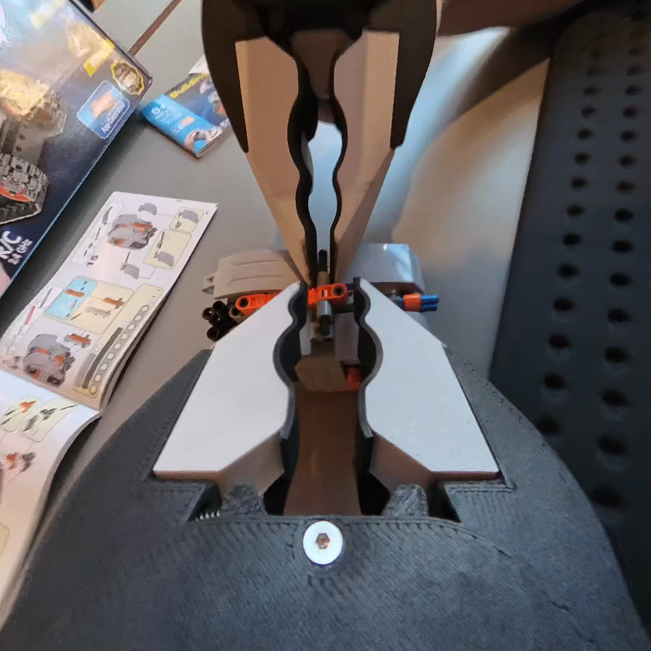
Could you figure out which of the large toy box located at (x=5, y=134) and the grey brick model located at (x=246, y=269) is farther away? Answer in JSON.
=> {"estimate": "large toy box"}
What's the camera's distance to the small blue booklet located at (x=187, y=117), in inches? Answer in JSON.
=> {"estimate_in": 13.4}
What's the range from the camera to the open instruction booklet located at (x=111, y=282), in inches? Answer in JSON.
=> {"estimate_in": 10.9}
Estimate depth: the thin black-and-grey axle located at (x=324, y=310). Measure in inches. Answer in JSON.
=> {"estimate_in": 5.9}
